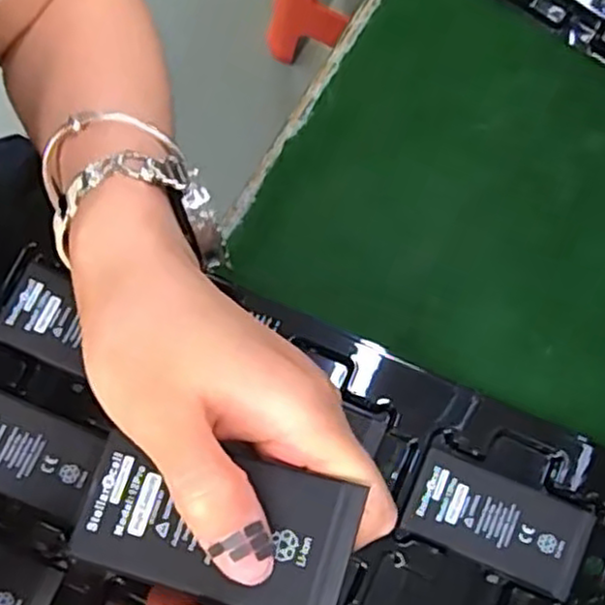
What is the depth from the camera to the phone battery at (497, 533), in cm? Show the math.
Edge pixels: (413, 486), (583, 560)
Physical span parallel to the image plane ~ 8.8 cm
Span in pixels = sqrt((583 - 413)**2 + (560 - 486)**2) = 185 px
Focal length ~ 720 px
Distance from the camera = focal length * physical span / span in pixels = 720 * 8.8 / 185 = 34.2 cm
